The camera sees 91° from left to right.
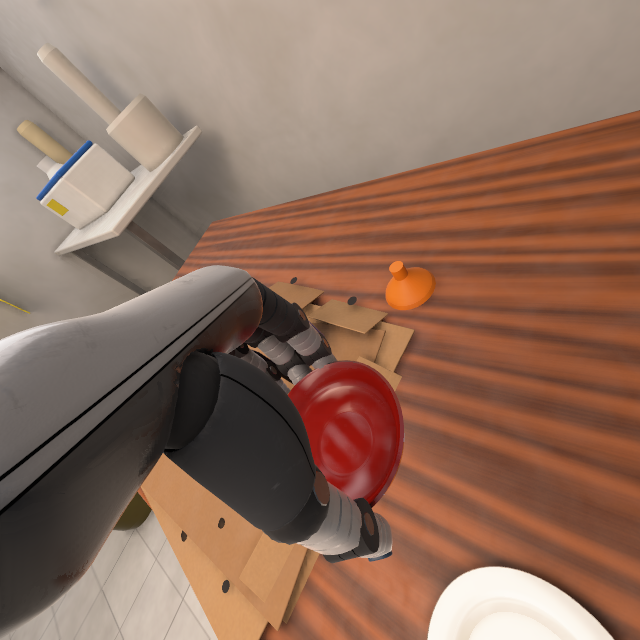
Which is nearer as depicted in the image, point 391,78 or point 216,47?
point 391,78

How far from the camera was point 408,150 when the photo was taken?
55.78 inches

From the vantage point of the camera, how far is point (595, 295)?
1.399 feet

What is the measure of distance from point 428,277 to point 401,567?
17.43 inches

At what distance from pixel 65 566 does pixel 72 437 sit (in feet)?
0.09

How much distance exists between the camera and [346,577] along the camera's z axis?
0.41 meters

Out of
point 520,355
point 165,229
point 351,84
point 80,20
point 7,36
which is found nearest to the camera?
point 520,355

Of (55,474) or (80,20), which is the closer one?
(55,474)

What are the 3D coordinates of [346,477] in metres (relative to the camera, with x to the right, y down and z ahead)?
(0.018, 0.109, 0.217)

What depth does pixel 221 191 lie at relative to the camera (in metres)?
2.28

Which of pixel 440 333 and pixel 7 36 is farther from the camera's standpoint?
pixel 7 36

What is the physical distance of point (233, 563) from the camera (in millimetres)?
497

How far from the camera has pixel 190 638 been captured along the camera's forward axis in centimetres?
126.2

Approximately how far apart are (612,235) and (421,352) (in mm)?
317

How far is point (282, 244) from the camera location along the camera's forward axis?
0.99m

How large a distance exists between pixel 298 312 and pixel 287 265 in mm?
702

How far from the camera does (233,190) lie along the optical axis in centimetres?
221.2

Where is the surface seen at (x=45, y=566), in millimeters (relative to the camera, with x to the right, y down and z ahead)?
(-53, 48, 61)

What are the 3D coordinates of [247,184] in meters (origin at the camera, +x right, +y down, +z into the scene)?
(-0.482, -0.901, 2.091)

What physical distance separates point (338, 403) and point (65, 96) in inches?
113.96

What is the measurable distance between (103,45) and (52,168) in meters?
0.97

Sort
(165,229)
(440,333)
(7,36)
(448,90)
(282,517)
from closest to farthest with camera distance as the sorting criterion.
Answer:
(282,517) < (440,333) < (448,90) < (7,36) < (165,229)

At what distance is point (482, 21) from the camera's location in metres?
0.95
